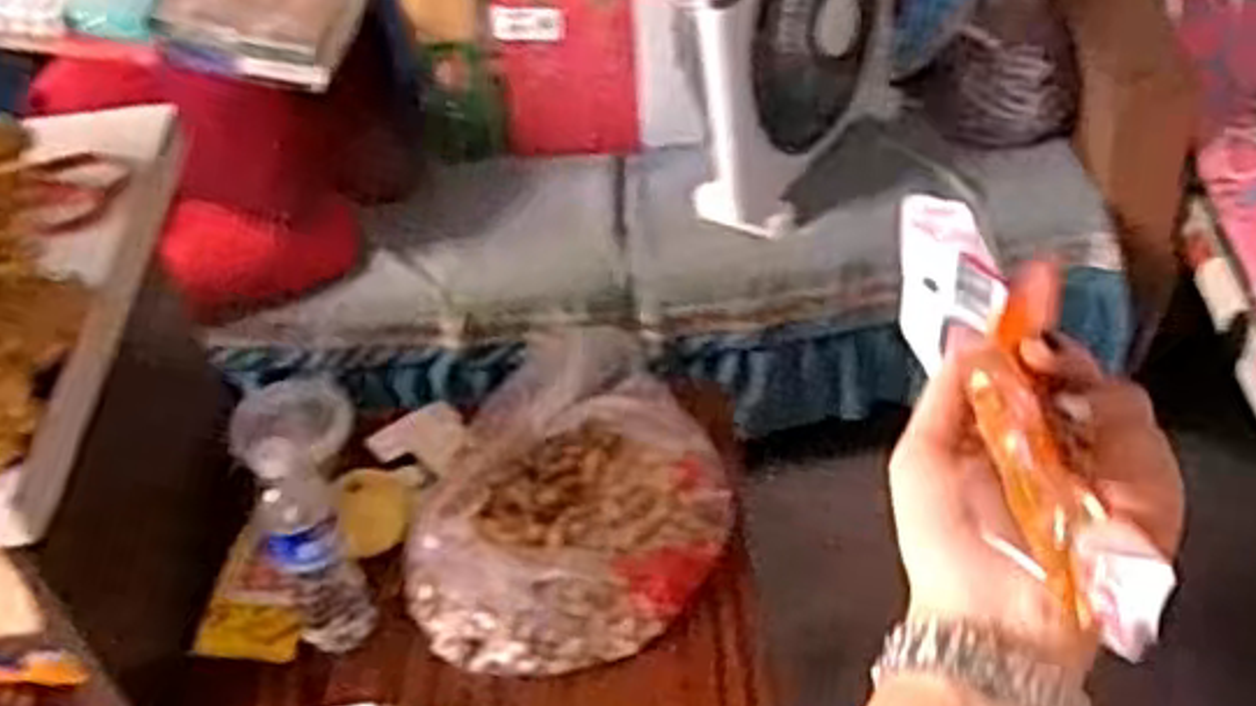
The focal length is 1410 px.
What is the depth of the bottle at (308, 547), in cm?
118.2
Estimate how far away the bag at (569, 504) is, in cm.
126.5
